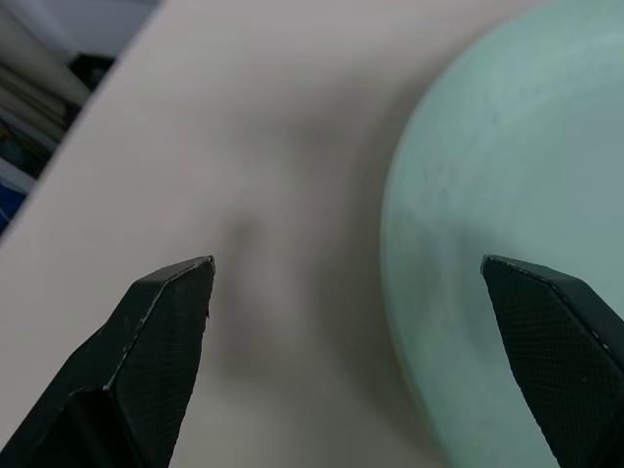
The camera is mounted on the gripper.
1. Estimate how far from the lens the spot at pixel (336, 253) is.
0.123 m
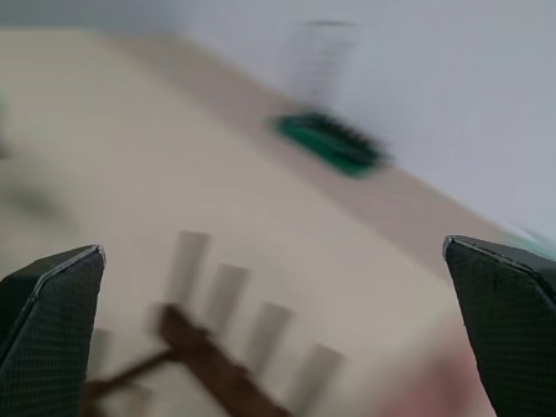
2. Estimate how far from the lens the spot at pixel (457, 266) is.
0.102 m
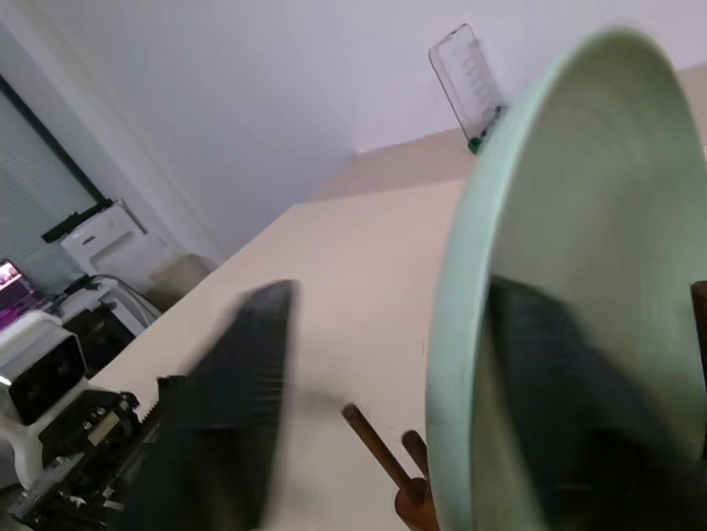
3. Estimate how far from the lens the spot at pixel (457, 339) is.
0.078 m
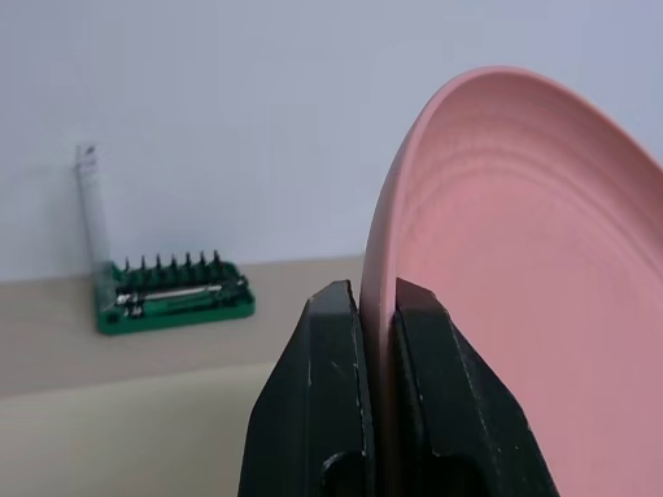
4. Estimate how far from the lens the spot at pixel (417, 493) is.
0.063 m
